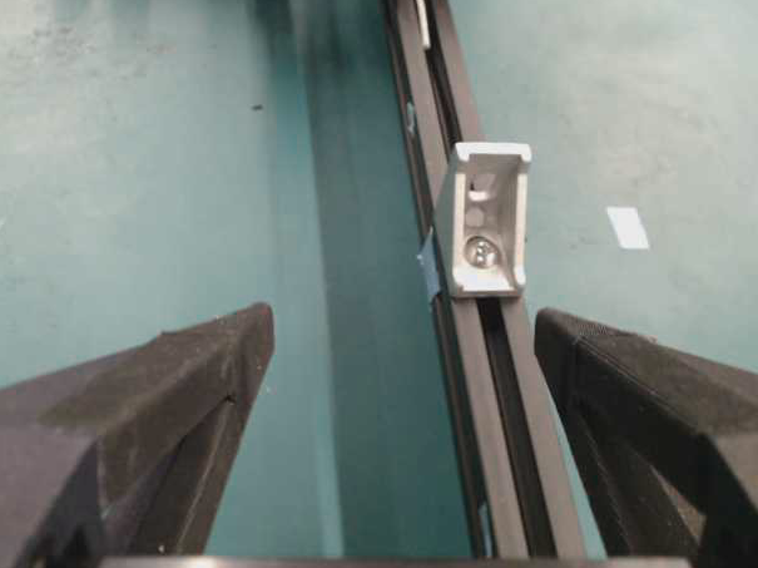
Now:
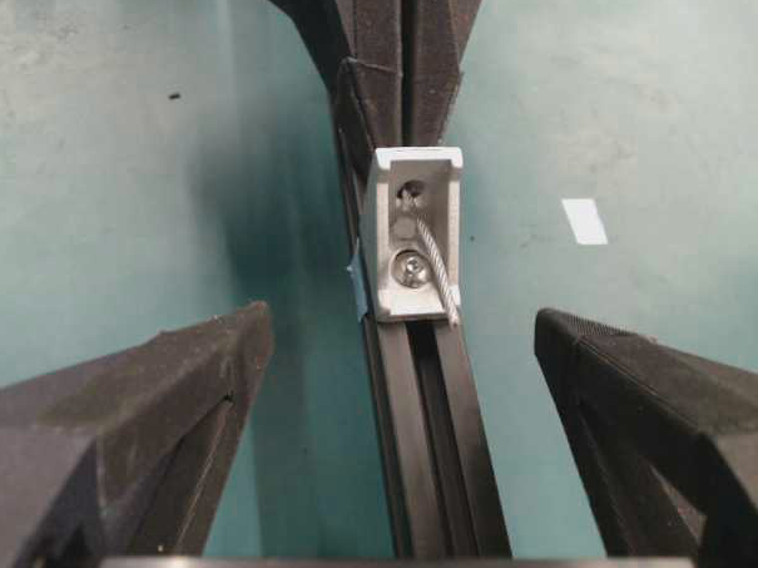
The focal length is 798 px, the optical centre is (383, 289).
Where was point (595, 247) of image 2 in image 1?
[637, 251]
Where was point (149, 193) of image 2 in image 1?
[237, 190]
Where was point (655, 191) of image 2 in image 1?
[692, 203]
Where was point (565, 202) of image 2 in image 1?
[610, 210]
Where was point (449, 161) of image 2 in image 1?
[519, 155]
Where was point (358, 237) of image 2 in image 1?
[432, 227]
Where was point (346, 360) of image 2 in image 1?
[414, 341]
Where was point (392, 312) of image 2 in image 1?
[465, 288]
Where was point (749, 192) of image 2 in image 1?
out of view
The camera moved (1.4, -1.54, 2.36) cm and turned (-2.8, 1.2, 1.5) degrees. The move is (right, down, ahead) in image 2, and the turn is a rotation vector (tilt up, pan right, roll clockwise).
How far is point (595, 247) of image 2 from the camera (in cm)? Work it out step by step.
Same point in image 1: (637, 251)
Lens distortion: small
With the camera's turn undone = (637, 251) rotated by (2.8, -1.2, -1.5) degrees = (618, 206)
Shift in y = 206 - 247 = -41 px
Pixels from centre = 206 - 289 = -83 px
Depth = (focal length × move down - pixels from centre × move ahead) / shift = (798 × (-1.54) - (-83) × 2.36) / (-41) = (-1228.92 - (-195.88)) / (-41) = -1033.04 / (-41) = 25.2 cm
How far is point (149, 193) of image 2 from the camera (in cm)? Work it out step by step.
Same point in image 1: (237, 190)
Lens distortion: small
With the camera's turn undone = (237, 190) rotated by (2.8, -1.2, -1.5) degrees = (215, 154)
Shift in x = 215 - 149 = 66 px
Pixels from centre = 215 - 383 = -168 px
Depth = (focal length × move right - pixels from centre × move ahead) / shift = (798 × 1.4 - (-168) × 2.36) / 66 = (1117.2 - (-396.48)) / 66 = 1513.68 / 66 = 22.9 cm
